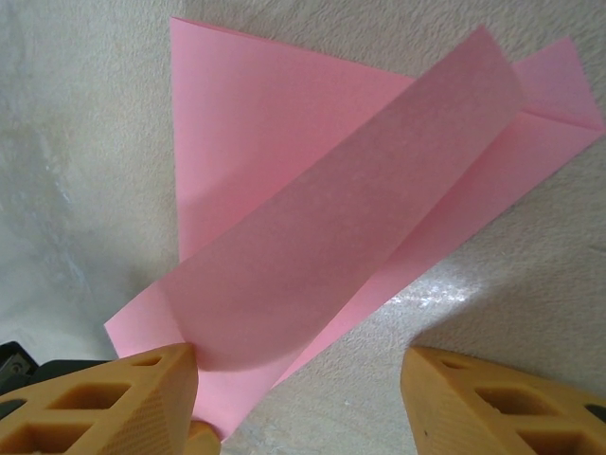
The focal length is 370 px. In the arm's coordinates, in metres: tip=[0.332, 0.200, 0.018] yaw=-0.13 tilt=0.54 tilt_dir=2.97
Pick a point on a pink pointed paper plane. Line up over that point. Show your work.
Pink pointed paper plane: at (333, 175)
Going straight down, the gripper lands at: (303, 359)
Gap right in the image ~ 0.006 m
Gap up in the image ~ 0.048 m
Image right, in the arm's axes = (cos(yaw), sin(yaw)) = (cos(-0.13), sin(-0.13)) = (0.992, -0.130)
Image up, in the arm's axes = (-sin(yaw), cos(yaw)) = (0.130, 0.992)
Move = gap right * image right + gap up * image up = 0.006 * (0.992, -0.130) + 0.048 * (0.130, 0.992) = (0.012, 0.047) m
Goal = tip + move = (0.332, 0.200) + (0.012, 0.047) = (0.344, 0.247) m
Length of the move = sqrt(0.012**2 + 0.047**2) = 0.049 m
Lined up to begin with (within 0.02 m)? 0.049 >= 0.02, so no
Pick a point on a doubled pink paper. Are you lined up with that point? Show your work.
Doubled pink paper: at (259, 291)
Going straight down, the gripper lands at: (303, 359)
Gap right in the image ~ -0.009 m
Gap up in the image ~ 0.020 m
Image right, in the arm's axes = (cos(yaw), sin(yaw)) = (cos(-0.13), sin(-0.13)) = (0.992, -0.130)
Image up, in the arm's axes = (-sin(yaw), cos(yaw)) = (0.130, 0.992)
Move = gap right * image right + gap up * image up = -0.009 * (0.992, -0.130) + 0.020 * (0.130, 0.992) = (-0.006, 0.021) m
Goal = tip + move = (0.332, 0.200) + (-0.006, 0.021) = (0.326, 0.221) m
Length of the move = sqrt((-0.006)**2 + 0.021**2) = 0.022 m
Lined up (within 0.02 m)? 0.022 >= 0.02, so no
